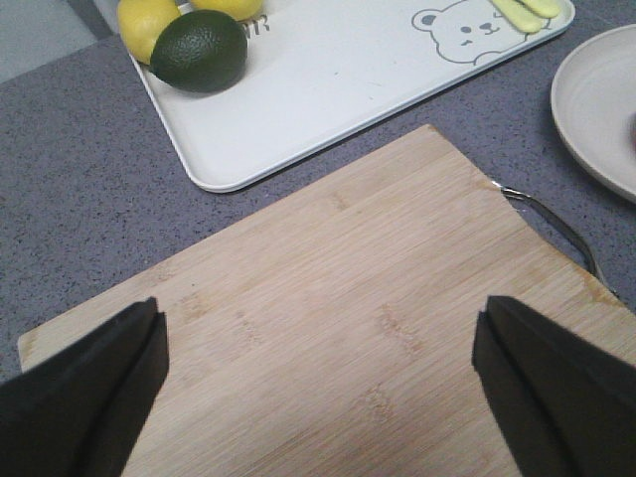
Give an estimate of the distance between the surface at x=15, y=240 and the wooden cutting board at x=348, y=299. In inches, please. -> 10.8in
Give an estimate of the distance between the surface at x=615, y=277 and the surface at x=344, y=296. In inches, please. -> 6.7in
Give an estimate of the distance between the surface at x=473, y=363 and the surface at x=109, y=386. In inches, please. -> 3.2in
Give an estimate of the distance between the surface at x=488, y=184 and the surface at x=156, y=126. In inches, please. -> 11.5in
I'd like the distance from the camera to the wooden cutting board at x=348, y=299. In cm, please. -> 30.7cm
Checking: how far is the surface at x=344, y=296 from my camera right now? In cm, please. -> 30.8cm
